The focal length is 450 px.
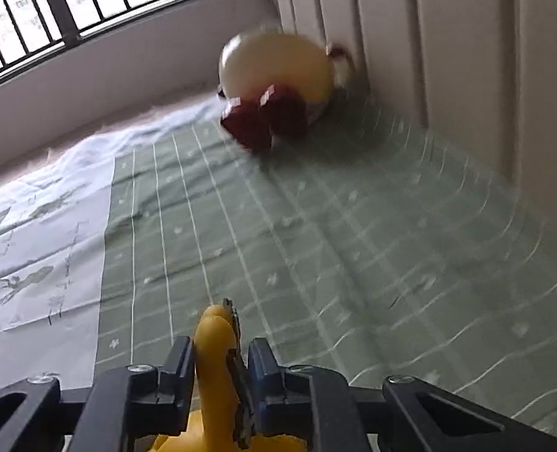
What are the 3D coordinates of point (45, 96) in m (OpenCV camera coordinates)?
(-1.075, -0.623, 1.866)

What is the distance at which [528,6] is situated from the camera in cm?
33.6

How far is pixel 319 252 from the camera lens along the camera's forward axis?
0.530 metres

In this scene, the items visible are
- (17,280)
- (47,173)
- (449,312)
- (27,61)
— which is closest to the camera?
(449,312)

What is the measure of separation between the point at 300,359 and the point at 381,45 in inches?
19.71

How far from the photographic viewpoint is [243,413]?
11.9cm

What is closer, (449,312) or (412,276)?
(449,312)

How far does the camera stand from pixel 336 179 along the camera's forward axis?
653 millimetres

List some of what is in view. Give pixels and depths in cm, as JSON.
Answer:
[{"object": "yellow rubber toy", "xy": [213, 414], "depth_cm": 12.0}, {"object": "green bedspread", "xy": [335, 256], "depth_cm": 51.7}, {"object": "headboard", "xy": [517, 73], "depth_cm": 38.7}]

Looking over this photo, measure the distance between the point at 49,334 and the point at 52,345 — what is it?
26 millimetres

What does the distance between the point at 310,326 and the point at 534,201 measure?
270mm

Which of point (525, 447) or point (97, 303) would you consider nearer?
point (525, 447)

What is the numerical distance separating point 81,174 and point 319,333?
31.63 inches

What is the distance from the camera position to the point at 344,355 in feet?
1.300

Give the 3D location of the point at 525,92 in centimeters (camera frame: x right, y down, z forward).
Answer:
(24.5, -13.1, 38.5)

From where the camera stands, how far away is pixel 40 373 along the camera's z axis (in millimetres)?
470

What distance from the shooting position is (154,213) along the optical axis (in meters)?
0.728

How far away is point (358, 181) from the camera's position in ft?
2.085
